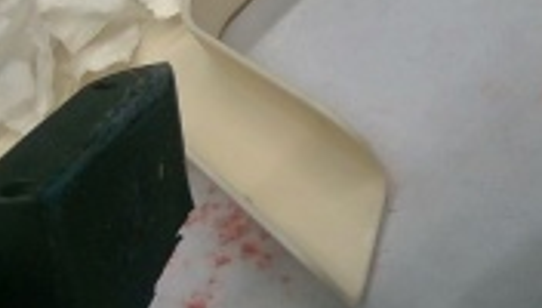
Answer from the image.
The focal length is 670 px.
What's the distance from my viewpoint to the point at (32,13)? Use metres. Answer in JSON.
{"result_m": 0.202}
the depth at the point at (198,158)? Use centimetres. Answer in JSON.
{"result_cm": 17.3}
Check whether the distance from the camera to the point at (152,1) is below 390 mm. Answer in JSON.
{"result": true}
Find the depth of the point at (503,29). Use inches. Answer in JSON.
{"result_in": 6.1}
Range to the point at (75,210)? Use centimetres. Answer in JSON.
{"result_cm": 7.8}
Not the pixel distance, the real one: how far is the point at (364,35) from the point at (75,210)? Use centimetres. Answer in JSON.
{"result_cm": 11.1}
